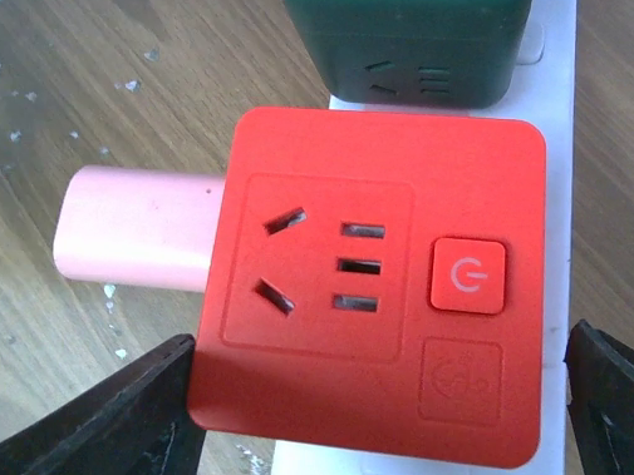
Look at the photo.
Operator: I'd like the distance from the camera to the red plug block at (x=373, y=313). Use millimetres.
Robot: approx. 82 millimetres
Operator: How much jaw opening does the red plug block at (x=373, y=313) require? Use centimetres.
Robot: approx. 5.7 centimetres
